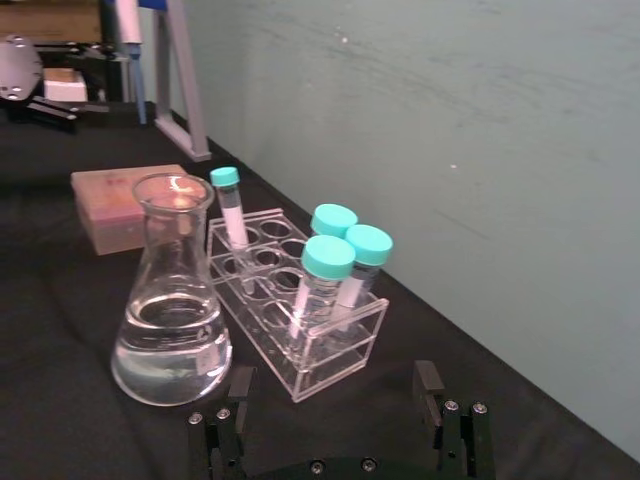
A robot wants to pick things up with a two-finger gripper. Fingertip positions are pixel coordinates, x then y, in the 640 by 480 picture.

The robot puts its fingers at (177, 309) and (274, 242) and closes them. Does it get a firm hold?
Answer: No

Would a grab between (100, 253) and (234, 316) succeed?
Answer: No

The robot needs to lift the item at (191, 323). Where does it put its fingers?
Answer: [[112, 245], [231, 244]]

